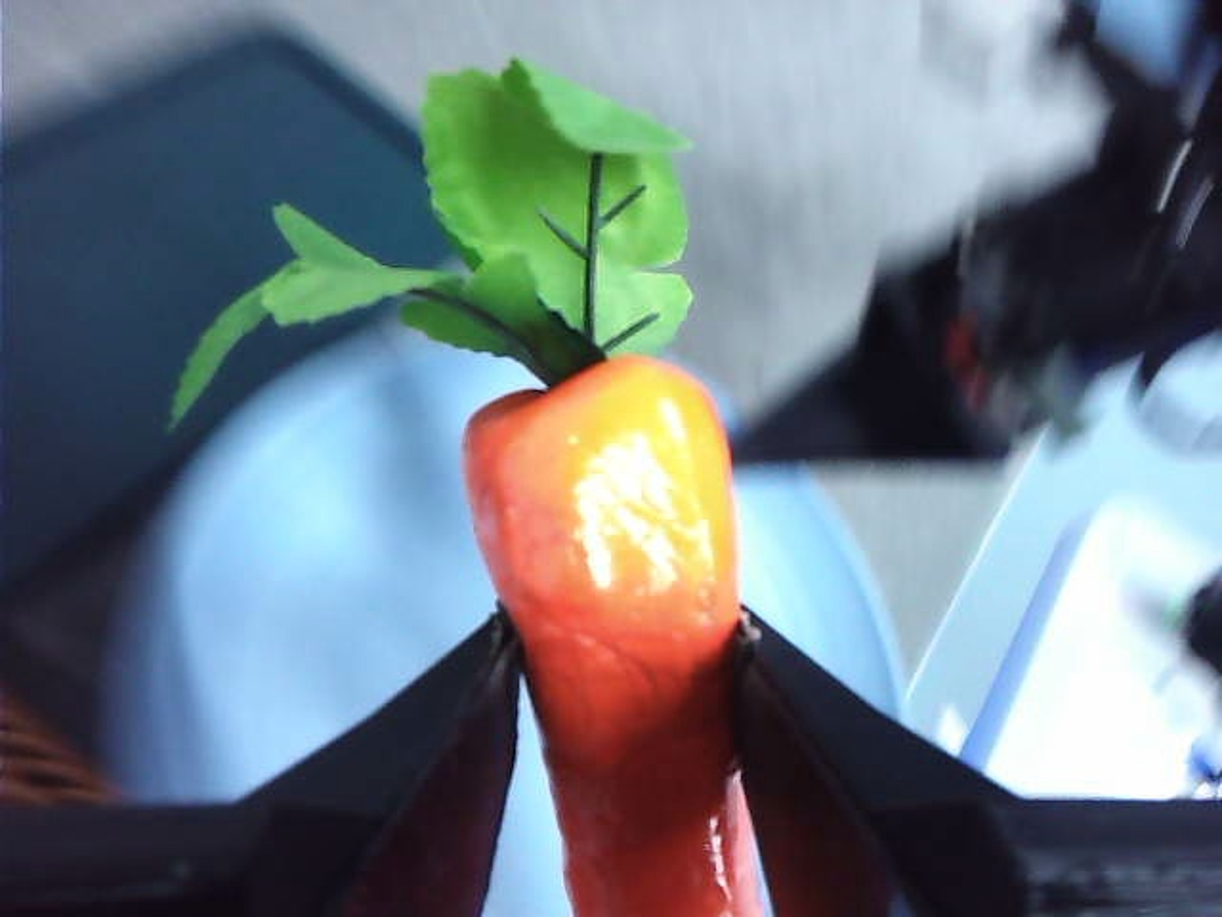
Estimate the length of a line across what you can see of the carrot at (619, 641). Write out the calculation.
Real size ≈ 2.8 cm
Edges: (525, 649), (734, 632)
Size in pixels = √((734 - 525)² + (649 - 632)²) = 210 px
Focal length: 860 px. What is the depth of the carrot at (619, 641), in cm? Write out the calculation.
Depth = focal length × real size / size in pixels = 860 × 2.8 / 210 = 11.5 cm
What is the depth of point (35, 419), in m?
0.30
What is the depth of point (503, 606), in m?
0.12
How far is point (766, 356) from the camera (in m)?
0.42
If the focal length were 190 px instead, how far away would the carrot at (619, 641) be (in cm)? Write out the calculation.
Depth = focal length × real size / size in pixels = 190 × 2.8 / 210 = 2.5 cm
